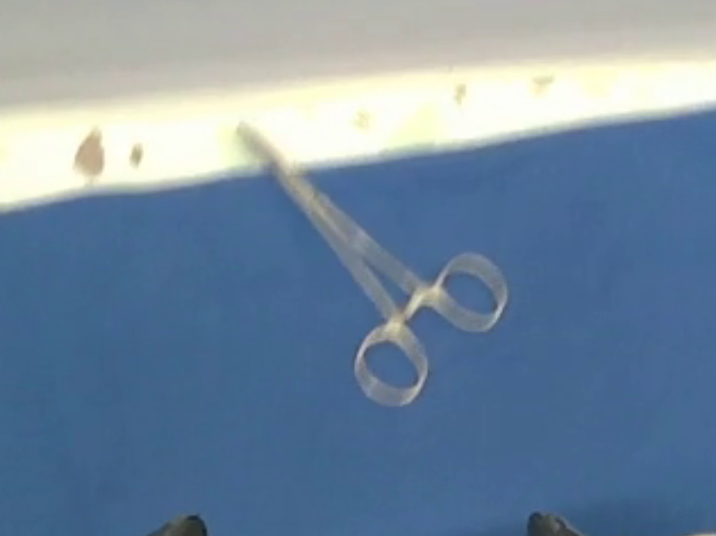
The camera is separated from pixel (598, 441) by 327 millimeters.
Comparing pixel (469, 28) with pixel (164, 512), the object at greater depth is pixel (469, 28).
The depth at pixel (203, 314) is 339 millimeters.
Relative to the camera, pixel (642, 384) sits at a depth of 336 millimeters.
The z-distance from the camera to pixel (592, 94) is 387 millimeters.
Measured point to point, pixel (642, 384) and pixel (642, 201) are 78 millimeters apart.
